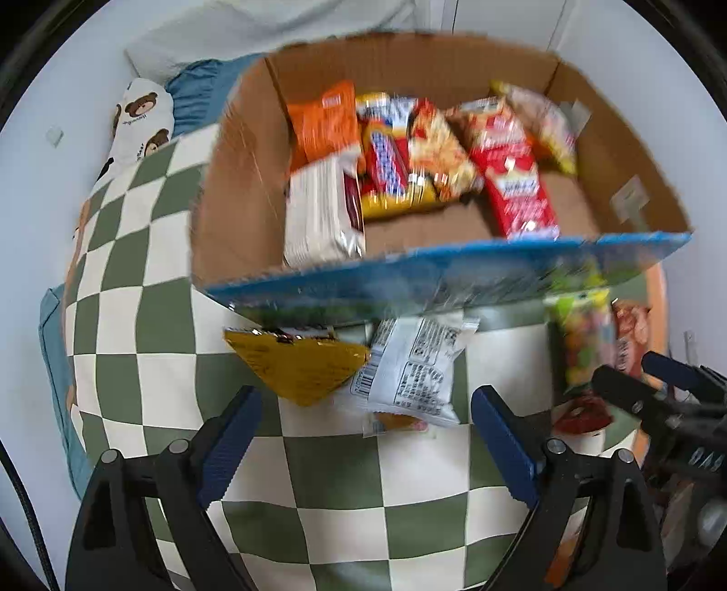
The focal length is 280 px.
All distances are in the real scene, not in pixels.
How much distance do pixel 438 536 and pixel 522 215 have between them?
0.294 meters

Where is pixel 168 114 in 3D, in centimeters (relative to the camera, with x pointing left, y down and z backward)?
(82.9, -78.3, -78.9)

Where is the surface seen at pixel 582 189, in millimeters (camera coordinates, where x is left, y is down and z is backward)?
(-240, -121, -223)

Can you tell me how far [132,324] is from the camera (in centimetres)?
21.8

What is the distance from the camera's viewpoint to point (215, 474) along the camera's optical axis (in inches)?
2.51

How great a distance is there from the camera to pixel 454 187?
202 mm

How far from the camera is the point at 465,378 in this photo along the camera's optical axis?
0.195 metres

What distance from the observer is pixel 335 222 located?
188 millimetres

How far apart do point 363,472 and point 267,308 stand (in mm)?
152

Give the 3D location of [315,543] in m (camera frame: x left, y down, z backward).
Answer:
(0.045, 0.225, -0.177)

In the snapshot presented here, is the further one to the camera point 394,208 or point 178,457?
point 394,208

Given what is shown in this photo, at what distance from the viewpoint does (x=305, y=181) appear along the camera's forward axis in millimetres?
205

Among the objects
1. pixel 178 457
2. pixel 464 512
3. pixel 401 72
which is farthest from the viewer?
pixel 401 72

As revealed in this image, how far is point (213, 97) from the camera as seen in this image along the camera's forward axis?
2.777ft

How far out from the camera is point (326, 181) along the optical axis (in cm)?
20.0

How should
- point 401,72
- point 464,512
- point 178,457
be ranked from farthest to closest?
point 401,72 → point 464,512 → point 178,457

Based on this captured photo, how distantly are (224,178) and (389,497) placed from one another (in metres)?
0.270

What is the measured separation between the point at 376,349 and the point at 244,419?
11.1 centimetres

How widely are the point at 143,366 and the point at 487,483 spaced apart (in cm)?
33.8

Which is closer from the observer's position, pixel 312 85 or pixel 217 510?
pixel 217 510

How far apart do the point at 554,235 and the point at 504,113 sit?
0.418ft

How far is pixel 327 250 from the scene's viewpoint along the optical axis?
18.2 centimetres
